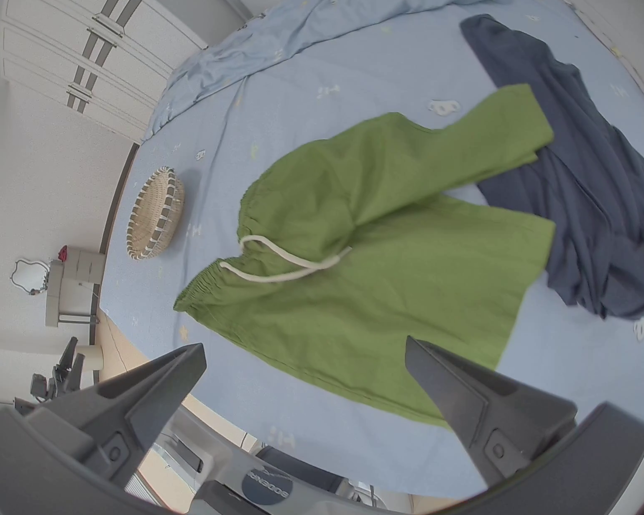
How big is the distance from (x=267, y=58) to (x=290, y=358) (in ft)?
2.443

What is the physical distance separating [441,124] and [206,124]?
0.657m

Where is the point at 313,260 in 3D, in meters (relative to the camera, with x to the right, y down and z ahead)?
(-0.011, 0.004, 0.253)

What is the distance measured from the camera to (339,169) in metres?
0.256

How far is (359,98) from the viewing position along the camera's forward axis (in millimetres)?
333

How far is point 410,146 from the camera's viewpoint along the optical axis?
0.224 metres

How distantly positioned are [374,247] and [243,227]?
7.75 inches

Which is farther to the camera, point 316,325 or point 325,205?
point 316,325

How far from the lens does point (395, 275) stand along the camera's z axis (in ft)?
0.863

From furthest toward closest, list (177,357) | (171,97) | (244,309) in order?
1. (171,97)
2. (244,309)
3. (177,357)

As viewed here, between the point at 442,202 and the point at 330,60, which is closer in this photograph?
the point at 442,202

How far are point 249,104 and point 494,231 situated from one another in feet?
1.969

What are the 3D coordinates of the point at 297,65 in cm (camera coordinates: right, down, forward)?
(-5.2, -48.7, 42.6)

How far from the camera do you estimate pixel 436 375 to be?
0.231 feet

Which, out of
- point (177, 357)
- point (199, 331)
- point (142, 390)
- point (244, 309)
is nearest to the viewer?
point (142, 390)

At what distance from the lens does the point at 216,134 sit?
0.508 meters

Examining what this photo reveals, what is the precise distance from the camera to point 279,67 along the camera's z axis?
0.455 metres

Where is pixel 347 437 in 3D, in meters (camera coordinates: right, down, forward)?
(0.040, 0.246, 0.251)

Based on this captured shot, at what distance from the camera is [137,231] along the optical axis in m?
0.534

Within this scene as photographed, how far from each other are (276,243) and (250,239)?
0.044m

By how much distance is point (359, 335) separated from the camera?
270 millimetres

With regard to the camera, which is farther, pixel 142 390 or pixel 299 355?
pixel 299 355

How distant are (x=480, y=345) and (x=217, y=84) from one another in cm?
96.0
